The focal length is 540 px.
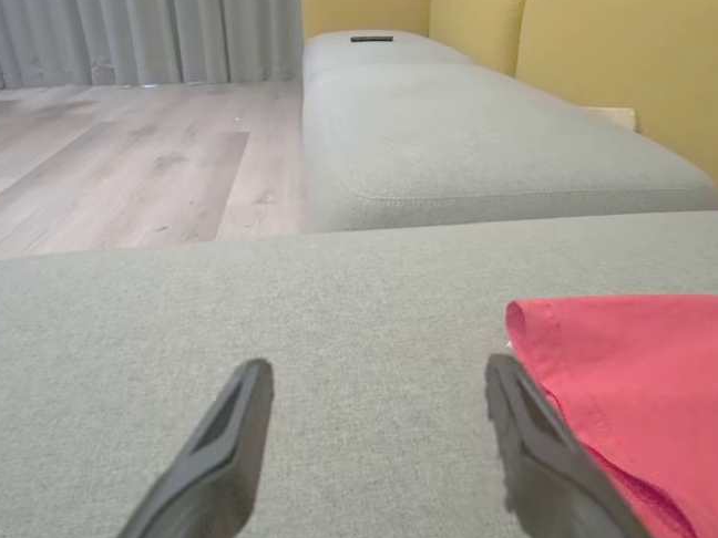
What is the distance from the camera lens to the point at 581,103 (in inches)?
48.92

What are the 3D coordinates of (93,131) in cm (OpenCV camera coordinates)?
(-117.3, -60.7, 248.7)

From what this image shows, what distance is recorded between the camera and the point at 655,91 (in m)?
0.966

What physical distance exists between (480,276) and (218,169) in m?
1.689

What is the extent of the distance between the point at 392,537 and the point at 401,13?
2895mm

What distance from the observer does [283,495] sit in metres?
0.220

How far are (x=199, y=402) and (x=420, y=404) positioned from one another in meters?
0.111

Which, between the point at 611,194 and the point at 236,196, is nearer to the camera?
the point at 611,194

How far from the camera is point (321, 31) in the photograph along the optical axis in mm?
2818

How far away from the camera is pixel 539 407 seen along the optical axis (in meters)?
0.083

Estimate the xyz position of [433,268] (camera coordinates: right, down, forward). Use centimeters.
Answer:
(5.4, 0.0, 39.5)

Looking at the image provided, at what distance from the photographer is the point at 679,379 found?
0.234 metres

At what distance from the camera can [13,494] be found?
0.739ft

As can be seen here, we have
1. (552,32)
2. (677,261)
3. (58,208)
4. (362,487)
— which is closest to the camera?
(362,487)

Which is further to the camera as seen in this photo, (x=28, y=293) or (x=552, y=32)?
(x=552, y=32)

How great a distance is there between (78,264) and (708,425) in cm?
43.9

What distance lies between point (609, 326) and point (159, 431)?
0.226 m

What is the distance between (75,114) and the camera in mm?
2790

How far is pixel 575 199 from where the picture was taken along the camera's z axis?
27.50 inches

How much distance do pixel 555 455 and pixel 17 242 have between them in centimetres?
160.8

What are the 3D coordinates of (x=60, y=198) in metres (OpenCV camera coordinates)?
(-0.908, -0.212, 1.691)

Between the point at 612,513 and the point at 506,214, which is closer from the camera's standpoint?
the point at 612,513

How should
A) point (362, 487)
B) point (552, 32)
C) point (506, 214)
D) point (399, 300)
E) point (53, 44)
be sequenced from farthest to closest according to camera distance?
1. point (53, 44)
2. point (552, 32)
3. point (506, 214)
4. point (399, 300)
5. point (362, 487)
